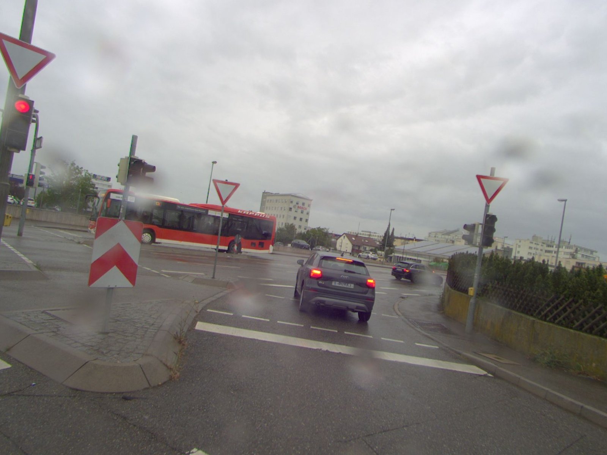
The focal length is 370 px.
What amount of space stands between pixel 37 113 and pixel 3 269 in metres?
3.21

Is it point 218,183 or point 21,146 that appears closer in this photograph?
point 21,146

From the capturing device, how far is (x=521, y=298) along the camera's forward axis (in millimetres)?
8670

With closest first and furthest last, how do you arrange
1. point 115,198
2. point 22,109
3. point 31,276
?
point 22,109, point 31,276, point 115,198

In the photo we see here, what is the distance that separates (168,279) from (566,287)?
382 inches

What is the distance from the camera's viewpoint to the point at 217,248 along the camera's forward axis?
85.0ft

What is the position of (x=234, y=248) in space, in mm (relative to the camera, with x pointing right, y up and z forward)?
(-4562, -1379, 24861)

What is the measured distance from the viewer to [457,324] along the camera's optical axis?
1110 cm

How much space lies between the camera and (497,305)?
9402 millimetres

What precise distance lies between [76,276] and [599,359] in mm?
10943

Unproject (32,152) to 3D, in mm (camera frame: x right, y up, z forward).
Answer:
(-4567, 1211, 6526)

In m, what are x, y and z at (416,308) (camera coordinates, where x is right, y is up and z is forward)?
(4.23, -2.93, 13.74)

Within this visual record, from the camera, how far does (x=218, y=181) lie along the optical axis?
11.4 meters

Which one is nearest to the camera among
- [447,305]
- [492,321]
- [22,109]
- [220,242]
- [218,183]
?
[22,109]

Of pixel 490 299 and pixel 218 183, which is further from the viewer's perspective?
pixel 218 183

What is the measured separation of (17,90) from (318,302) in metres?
6.68

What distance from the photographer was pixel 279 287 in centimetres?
1366

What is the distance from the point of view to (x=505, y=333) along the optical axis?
8.72 meters

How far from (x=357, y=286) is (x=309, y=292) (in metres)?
1.11

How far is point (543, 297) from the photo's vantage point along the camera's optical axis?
8017 millimetres

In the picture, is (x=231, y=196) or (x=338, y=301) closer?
(x=338, y=301)

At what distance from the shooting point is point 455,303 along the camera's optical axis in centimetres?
1197

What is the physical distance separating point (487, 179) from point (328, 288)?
510 cm
